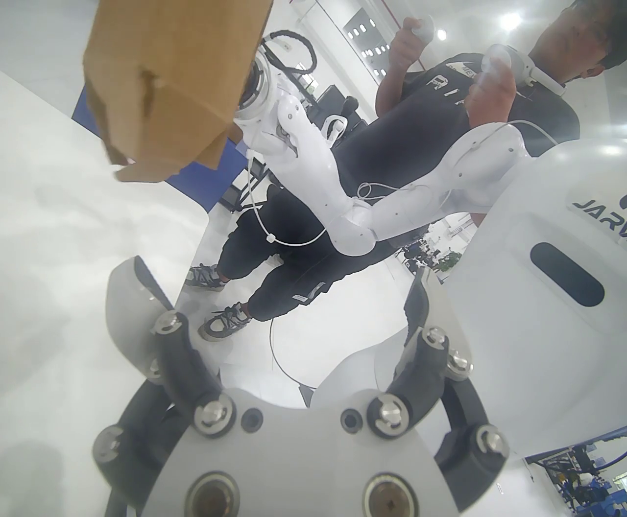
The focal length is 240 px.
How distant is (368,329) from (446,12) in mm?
6381

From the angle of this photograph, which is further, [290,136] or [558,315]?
[290,136]

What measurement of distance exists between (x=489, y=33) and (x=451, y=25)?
2.720 ft

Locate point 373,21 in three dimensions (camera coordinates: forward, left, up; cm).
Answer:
(515.4, -161.3, 558.2)

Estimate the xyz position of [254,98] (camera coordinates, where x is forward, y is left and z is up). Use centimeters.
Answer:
(29.0, 6.3, 20.3)

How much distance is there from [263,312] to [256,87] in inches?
37.98

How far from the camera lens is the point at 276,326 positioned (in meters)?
1.67

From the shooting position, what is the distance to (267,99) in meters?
0.30

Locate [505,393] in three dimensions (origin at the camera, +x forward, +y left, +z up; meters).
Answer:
(0.232, -0.213, -0.143)

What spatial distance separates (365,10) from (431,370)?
7828mm

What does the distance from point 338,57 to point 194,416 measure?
743.5 cm

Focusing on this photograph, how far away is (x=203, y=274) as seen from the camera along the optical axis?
1.31 meters

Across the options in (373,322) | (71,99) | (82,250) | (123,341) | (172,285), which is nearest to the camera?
(123,341)

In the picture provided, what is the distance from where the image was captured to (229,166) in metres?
0.64

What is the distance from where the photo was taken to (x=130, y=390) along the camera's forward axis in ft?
0.89

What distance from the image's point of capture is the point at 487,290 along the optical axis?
262 millimetres

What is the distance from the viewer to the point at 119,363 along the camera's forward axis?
0.28m

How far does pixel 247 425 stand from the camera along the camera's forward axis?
2.43 inches

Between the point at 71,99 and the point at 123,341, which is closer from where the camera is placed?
the point at 123,341

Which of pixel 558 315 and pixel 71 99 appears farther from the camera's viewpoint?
pixel 71 99

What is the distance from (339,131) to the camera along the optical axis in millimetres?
2946

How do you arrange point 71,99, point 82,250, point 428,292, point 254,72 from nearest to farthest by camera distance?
point 428,292
point 254,72
point 82,250
point 71,99

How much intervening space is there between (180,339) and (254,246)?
36.63 inches
